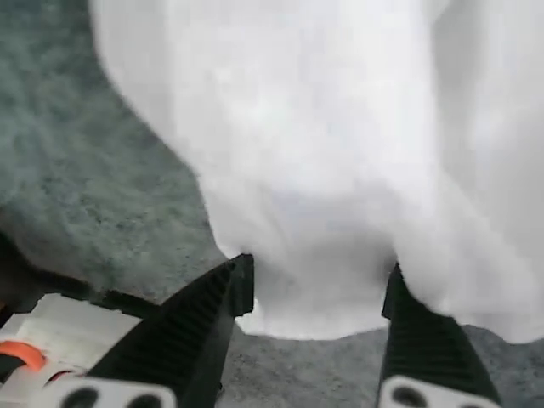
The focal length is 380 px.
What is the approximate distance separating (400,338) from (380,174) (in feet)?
0.137

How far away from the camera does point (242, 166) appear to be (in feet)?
0.364

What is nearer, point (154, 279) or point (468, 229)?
point (468, 229)

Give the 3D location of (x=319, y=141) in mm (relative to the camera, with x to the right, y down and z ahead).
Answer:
(10, -17, 102)

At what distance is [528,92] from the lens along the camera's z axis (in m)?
0.089

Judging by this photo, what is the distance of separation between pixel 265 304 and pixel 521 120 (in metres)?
0.108

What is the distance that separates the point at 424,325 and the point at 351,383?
10.6 cm

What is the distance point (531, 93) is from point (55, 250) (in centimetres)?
17.5

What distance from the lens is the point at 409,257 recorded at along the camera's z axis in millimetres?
114

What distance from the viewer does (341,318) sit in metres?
0.145

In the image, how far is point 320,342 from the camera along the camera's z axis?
0.546ft

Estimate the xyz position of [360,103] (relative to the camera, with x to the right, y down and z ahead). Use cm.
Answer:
(2.0, -2.5, 9.4)

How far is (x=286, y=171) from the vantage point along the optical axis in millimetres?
108

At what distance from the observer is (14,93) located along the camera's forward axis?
0.381ft

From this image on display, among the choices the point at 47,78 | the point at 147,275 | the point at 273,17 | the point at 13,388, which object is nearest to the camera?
the point at 273,17

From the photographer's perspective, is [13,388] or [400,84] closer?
[400,84]

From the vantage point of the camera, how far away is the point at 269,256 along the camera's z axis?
13.0 centimetres

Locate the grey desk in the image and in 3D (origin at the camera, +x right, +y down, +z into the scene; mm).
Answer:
[86, 195], at (-69, -3, 138)
